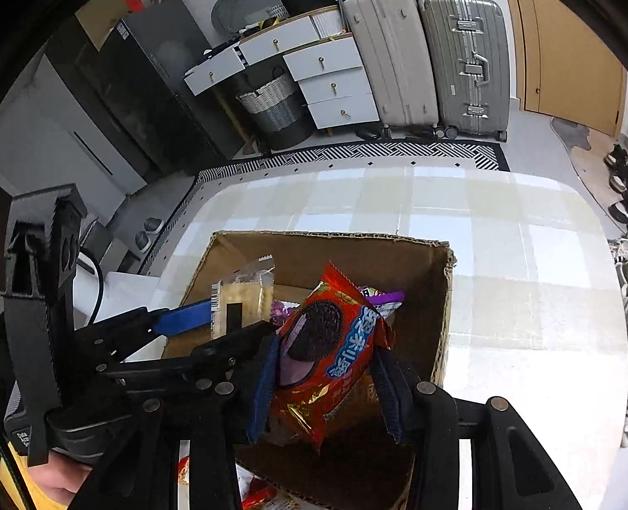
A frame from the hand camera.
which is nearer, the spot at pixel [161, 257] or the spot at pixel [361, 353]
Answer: spot at pixel [361, 353]
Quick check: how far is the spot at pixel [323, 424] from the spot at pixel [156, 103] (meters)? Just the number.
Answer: 2.24
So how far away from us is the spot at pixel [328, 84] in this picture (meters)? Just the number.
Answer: 1.19
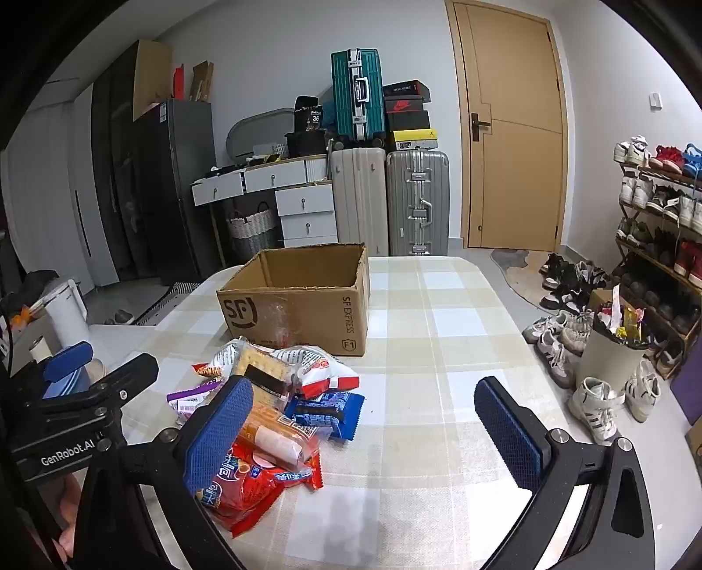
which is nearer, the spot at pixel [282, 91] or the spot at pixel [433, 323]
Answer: spot at pixel [433, 323]
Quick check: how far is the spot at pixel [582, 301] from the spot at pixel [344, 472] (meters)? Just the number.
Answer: 1.63
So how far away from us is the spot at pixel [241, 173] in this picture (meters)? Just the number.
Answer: 1.57
